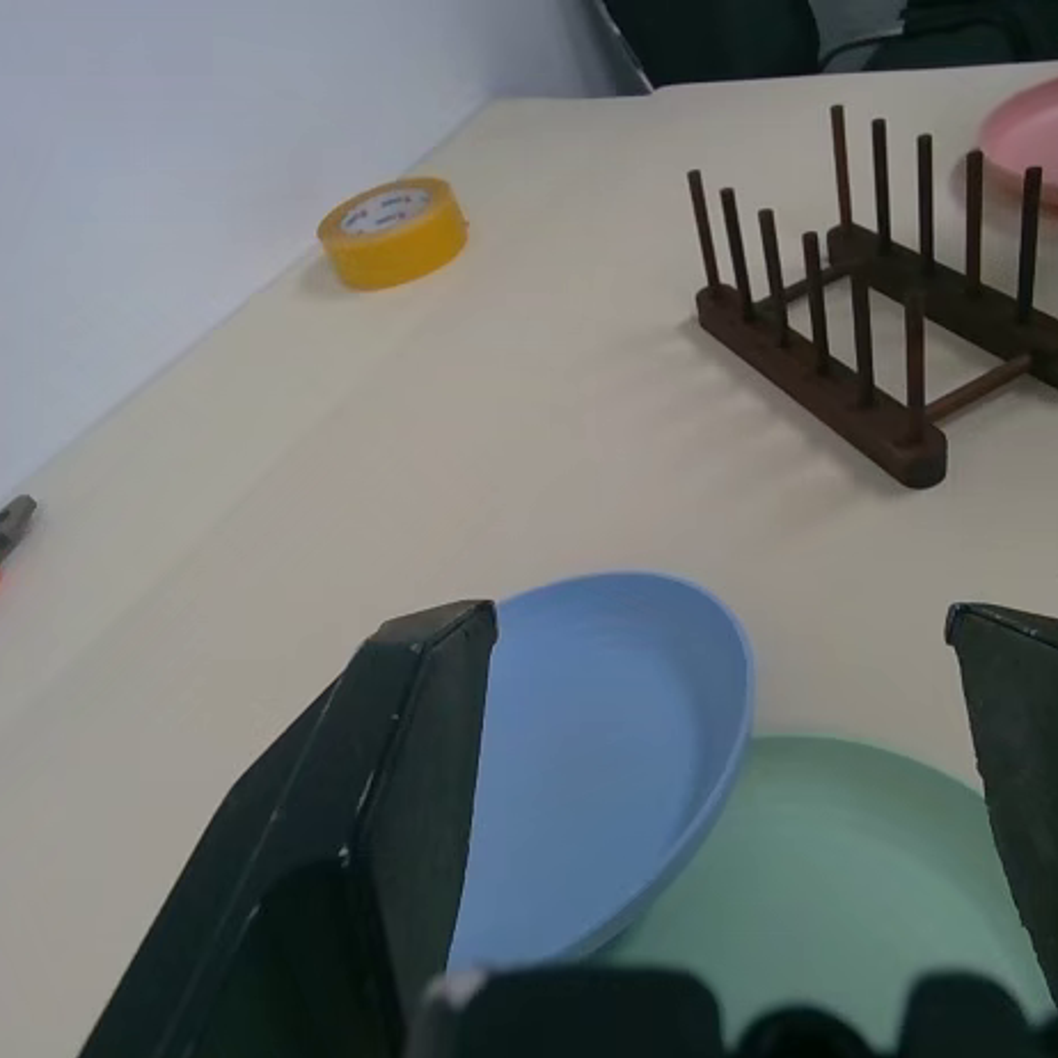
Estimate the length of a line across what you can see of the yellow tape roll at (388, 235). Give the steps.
Actual size ~ 10.1 cm
Edges: (336, 262), (457, 202)
Size in pixels = sqrt((457 - 336)**2 + (262 - 202)**2) = 135 px
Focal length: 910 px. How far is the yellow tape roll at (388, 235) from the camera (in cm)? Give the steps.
Distance from the camera = focal length * actual size / size in pixels = 910 * 10.1 / 135 = 68.1 cm
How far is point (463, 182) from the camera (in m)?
0.783
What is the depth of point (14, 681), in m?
0.445
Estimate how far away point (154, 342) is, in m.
0.610
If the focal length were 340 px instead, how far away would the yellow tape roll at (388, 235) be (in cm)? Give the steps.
Distance from the camera = focal length * actual size / size in pixels = 340 * 10.1 / 135 = 25.4 cm
